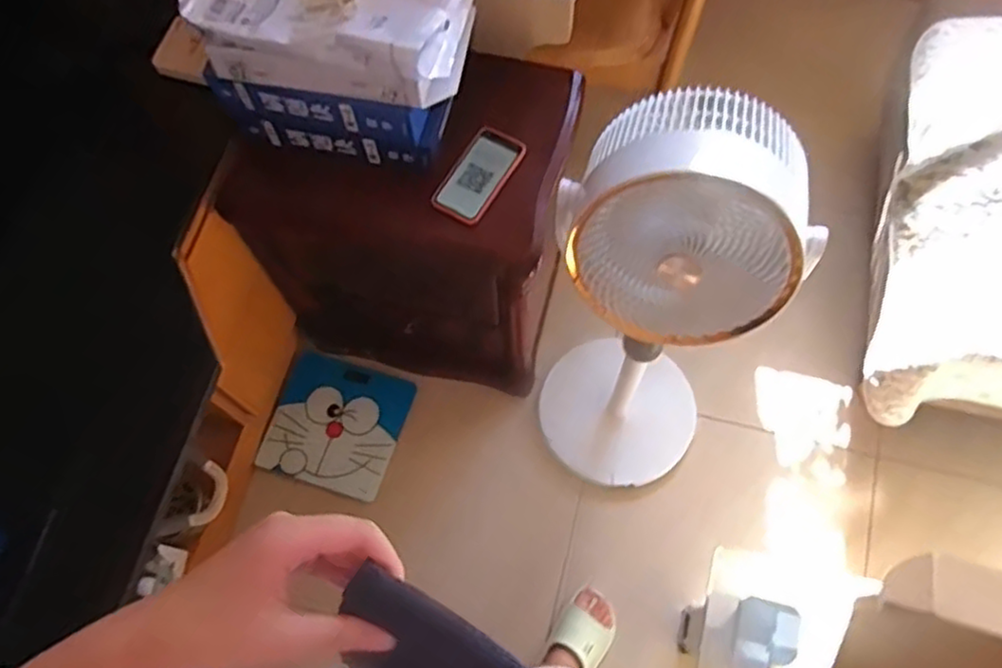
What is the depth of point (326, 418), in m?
1.44
